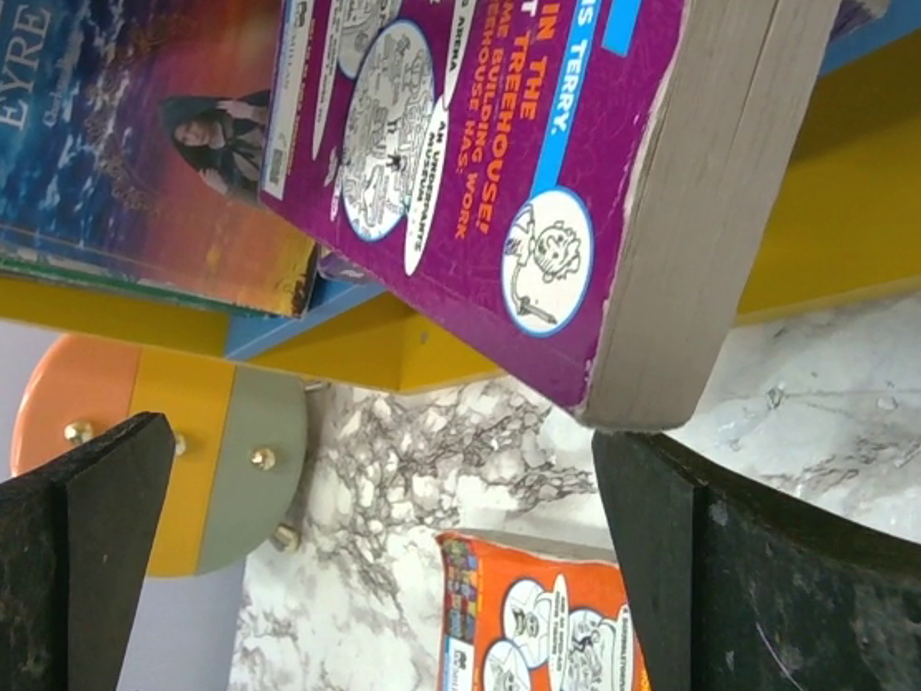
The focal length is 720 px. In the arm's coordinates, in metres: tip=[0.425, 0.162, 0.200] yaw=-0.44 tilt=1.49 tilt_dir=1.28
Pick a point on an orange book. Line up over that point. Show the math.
Orange book: pixel (539, 647)
Going straight down, the gripper lands at: (890, 531)
Gap right in the picture: about -0.152 m
Gap up in the picture: about -0.020 m
Picture right, in the arm's axes = (cos(yaw), sin(yaw)) = (cos(-0.44), sin(-0.44)) = (0.905, -0.426)
Picture up, in the arm's axes = (-sin(yaw), cos(yaw)) = (0.426, 0.905)
Move = gap right * picture right + gap up * picture up = -0.152 * (0.905, -0.426) + (-0.020) * (0.426, 0.905) = (-0.146, 0.047) m
New position = tip + move = (0.425, 0.162) + (-0.146, 0.047) = (0.279, 0.209) m
Length of the move = sqrt((-0.146)^2 + 0.047^2) = 0.153 m
Lined up to begin with (within 0.02 m)? 0.153 >= 0.02, so no
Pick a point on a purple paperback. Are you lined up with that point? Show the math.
Purple paperback: pixel (476, 45)
Going straight down, the gripper lands at: (890, 531)
Gap right in the picture: about 0.052 m, after correcting for the viewing angle (in raw pixels, the point is left of the landing spot)
Gap up in the picture: about 0.056 m
Picture right, in the arm's axes = (cos(yaw), sin(yaw)) = (cos(-0.44), sin(-0.44)) = (0.905, -0.426)
Picture up, in the arm's axes = (-sin(yaw), cos(yaw)) = (0.426, 0.905)
Move = gap right * picture right + gap up * picture up = 0.052 * (0.905, -0.426) + 0.056 * (0.426, 0.905) = (0.071, 0.029) m
New position = tip + move = (0.425, 0.162) + (0.071, 0.029) = (0.496, 0.191) m
Length of the move = sqrt(0.071^2 + 0.029^2) = 0.077 m
Lined up (within 0.02 m)? 0.077 >= 0.02, so no
